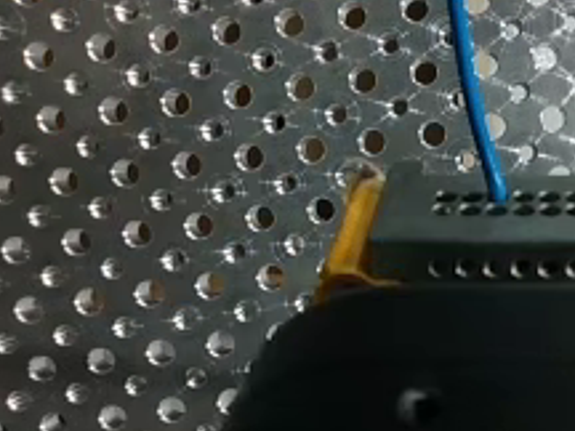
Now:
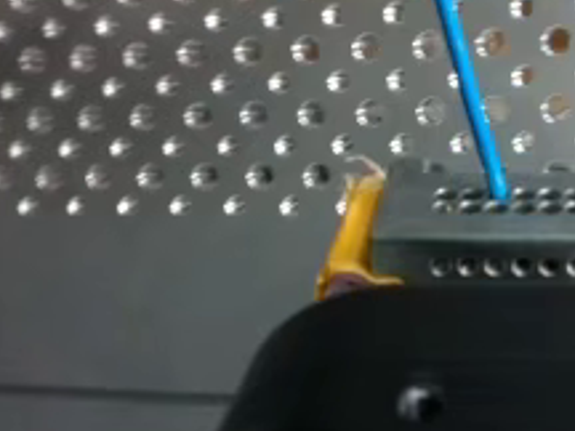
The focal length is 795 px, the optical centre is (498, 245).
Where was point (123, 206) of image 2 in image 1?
out of view
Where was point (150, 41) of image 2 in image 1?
out of view
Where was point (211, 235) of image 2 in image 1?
out of view
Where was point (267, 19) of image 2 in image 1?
out of view
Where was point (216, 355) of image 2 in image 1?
out of view
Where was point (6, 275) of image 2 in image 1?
out of view
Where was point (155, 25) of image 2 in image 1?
out of view
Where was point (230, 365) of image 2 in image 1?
out of view
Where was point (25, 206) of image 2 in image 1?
out of view
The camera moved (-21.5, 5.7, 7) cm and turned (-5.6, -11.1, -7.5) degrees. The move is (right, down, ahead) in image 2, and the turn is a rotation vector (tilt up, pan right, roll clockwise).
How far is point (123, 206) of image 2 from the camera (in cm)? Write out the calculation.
Match in image 1: out of view, so can't triangulate
Depth: about 27.9 cm
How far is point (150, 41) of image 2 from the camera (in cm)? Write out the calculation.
Match in image 1: out of view, so can't triangulate
Depth: about 26.4 cm
